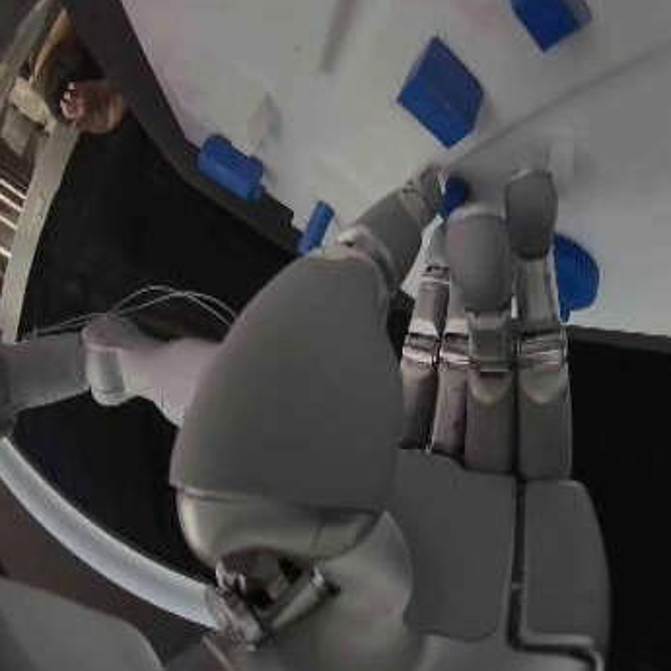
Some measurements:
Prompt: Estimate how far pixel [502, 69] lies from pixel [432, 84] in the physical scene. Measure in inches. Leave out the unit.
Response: 0.9

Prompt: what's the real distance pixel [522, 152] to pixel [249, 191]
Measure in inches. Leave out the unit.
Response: 9.0

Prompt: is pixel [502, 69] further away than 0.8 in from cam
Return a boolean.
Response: True

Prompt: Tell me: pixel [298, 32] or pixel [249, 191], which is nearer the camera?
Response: pixel [298, 32]

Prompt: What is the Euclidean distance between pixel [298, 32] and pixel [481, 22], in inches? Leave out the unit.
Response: 2.6

